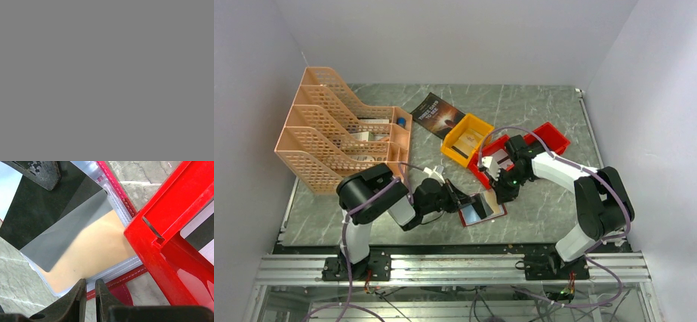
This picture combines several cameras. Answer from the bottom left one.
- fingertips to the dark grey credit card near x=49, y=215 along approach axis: 3 cm
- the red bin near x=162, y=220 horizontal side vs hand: right
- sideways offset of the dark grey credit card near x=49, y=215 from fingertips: left 3 cm
